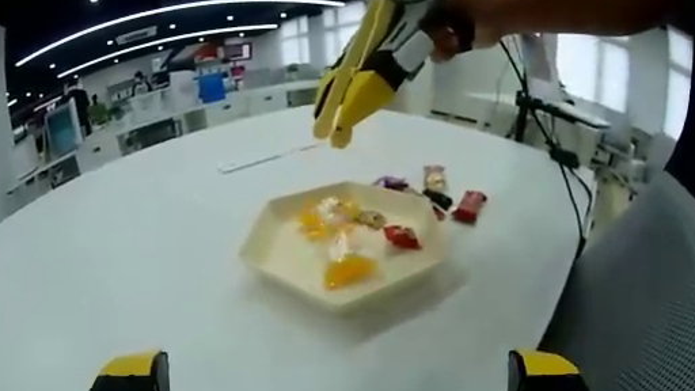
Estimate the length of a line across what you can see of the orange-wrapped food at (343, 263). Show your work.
Actual size: about 4.3 cm
Opposite edges: (325, 282), (357, 251)
Size in the image = sqrt((357 - 325)^2 + (282 - 251)^2) = 45 px
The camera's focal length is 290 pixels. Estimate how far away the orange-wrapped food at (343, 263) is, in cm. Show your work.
Depth = focal length * actual size / size in the image = 290 * 4.3 / 45 = 27.7 cm
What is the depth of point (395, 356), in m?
0.203
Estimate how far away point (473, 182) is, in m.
0.463
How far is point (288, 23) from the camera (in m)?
5.203
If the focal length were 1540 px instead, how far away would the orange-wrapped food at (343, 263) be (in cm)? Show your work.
Depth = focal length * actual size / size in the image = 1540 * 4.3 / 45 = 147.2 cm
